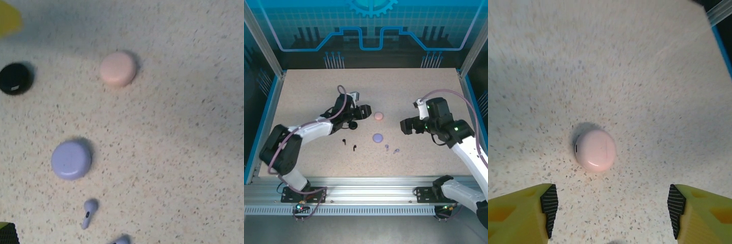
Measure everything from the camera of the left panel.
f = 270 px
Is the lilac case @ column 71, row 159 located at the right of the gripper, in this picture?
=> no
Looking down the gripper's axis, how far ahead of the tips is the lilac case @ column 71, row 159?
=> Still 8.0 in.
